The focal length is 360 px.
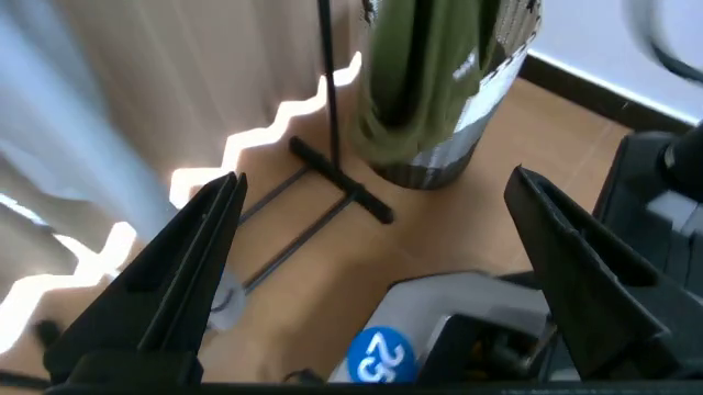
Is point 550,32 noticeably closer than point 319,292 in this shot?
No

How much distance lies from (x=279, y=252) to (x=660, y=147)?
2.451 ft

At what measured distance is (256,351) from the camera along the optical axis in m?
0.77

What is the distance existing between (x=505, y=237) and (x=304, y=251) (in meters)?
0.53

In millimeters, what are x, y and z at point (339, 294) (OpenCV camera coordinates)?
(-21, 230, 847)

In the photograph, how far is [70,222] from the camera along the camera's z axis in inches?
28.20

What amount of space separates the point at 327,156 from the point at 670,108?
1040mm

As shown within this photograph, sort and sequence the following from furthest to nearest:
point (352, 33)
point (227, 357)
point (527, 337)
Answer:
point (352, 33), point (227, 357), point (527, 337)

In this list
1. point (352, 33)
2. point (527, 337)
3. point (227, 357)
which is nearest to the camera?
point (527, 337)

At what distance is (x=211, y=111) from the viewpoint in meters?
0.83

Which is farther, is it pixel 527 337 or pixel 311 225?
pixel 311 225

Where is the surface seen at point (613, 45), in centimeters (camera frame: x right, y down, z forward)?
(78.9, -45.3, 105.8)

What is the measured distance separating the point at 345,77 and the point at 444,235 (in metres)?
0.55

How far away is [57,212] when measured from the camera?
2.247 feet

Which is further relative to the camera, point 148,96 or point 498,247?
point 498,247

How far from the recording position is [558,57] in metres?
1.18

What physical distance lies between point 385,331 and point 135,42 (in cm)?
65.1

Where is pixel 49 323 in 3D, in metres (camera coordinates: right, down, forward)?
(-0.663, 0.280, 0.786)

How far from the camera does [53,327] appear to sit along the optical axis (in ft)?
2.59

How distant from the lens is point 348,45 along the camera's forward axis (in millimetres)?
1029

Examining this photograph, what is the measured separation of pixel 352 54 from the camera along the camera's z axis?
107.3 cm

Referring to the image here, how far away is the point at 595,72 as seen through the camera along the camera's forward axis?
1137mm

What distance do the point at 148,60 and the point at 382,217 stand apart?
0.62 metres
